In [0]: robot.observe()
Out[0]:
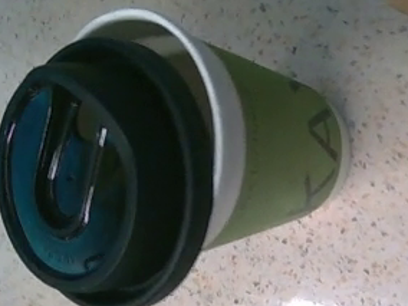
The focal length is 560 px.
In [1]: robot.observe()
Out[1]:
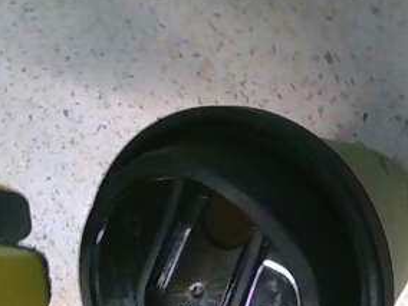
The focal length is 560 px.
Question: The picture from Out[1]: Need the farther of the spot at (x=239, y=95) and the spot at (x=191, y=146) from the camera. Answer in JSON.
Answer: {"value": "spot at (x=239, y=95)"}

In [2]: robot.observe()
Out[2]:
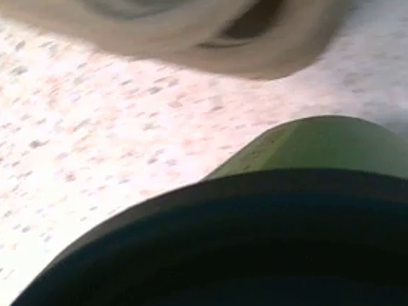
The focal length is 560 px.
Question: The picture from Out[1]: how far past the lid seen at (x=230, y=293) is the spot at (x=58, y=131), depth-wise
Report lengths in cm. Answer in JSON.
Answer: {"value_cm": 20.3}

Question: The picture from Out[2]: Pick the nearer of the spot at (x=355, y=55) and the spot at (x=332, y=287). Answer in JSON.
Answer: {"value": "spot at (x=332, y=287)"}

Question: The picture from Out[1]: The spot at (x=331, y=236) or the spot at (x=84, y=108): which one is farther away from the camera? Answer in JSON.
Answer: {"value": "spot at (x=84, y=108)"}

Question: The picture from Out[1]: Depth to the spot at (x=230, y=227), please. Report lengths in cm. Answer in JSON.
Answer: {"value_cm": 13.0}

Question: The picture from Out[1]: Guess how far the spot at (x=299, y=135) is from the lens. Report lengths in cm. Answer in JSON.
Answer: {"value_cm": 13.2}

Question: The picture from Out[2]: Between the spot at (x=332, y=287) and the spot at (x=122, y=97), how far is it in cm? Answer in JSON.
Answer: {"value_cm": 24.4}

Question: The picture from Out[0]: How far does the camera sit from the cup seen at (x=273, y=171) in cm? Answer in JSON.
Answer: {"value_cm": 19.7}

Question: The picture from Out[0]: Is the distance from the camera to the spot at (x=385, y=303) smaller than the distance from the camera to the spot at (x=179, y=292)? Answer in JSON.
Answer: {"value": true}

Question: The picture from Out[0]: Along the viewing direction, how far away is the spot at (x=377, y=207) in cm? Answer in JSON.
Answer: {"value_cm": 24.6}

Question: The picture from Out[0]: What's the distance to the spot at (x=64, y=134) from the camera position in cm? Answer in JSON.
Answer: {"value_cm": 18.6}

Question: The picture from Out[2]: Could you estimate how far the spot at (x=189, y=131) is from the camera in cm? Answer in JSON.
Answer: {"value_cm": 28.5}

